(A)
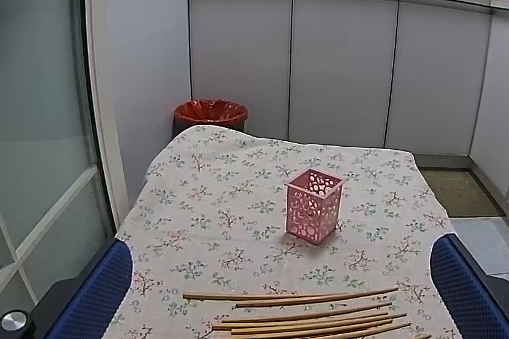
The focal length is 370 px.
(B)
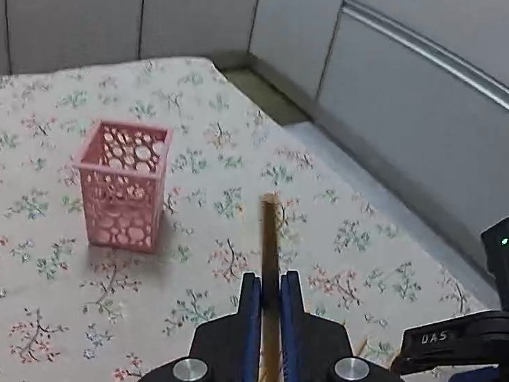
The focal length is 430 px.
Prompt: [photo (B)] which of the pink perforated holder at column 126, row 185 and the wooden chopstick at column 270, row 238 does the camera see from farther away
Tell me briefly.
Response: Looks like the pink perforated holder.

